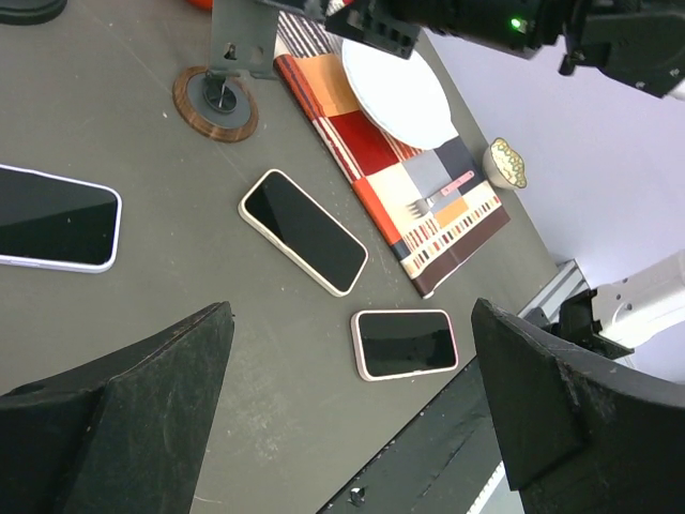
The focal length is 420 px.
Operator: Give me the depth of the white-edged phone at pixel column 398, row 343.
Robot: around 479 mm
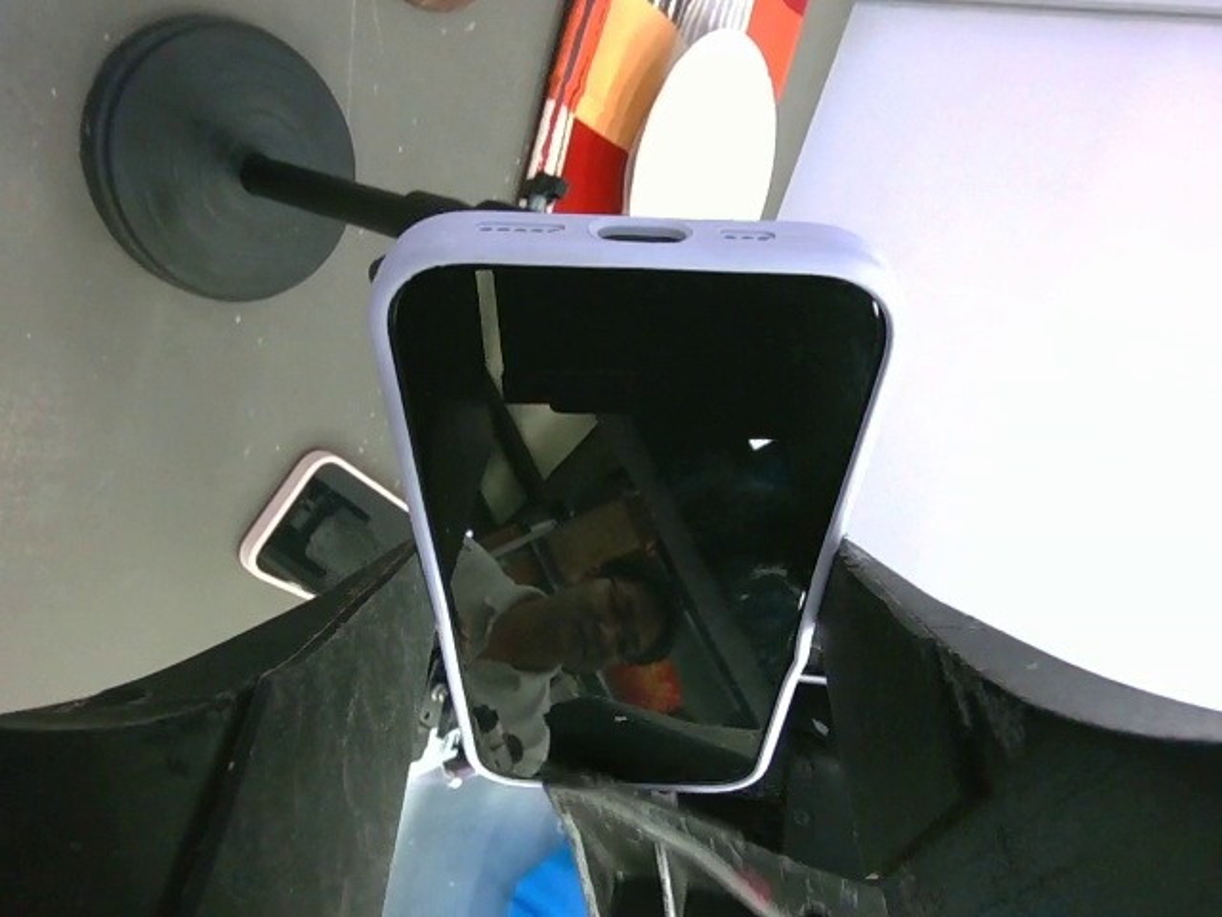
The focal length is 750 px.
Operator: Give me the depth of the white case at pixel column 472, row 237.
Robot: around 96 mm
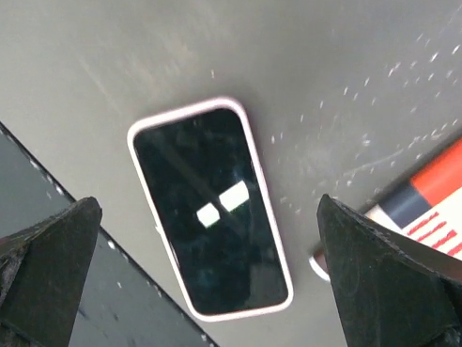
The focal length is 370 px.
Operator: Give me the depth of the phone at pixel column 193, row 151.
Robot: around 227 mm
